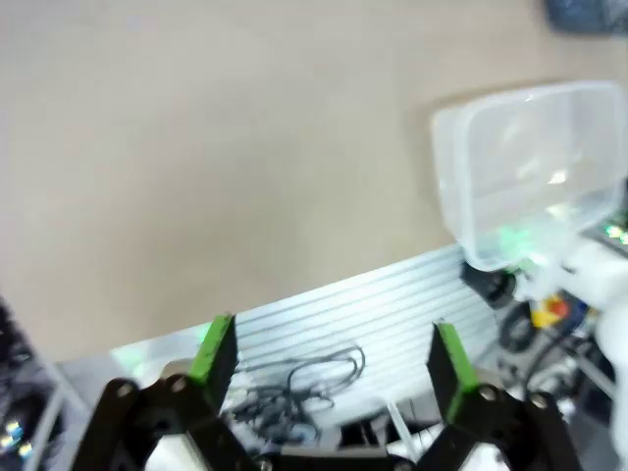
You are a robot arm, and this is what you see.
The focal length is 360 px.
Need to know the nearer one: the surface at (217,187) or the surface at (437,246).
the surface at (217,187)
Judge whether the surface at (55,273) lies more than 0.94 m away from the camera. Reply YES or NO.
NO
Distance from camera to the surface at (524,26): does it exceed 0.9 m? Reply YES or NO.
NO
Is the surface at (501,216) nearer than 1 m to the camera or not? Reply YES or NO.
YES
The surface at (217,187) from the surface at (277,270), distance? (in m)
0.132 m
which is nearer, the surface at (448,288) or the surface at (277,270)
the surface at (277,270)
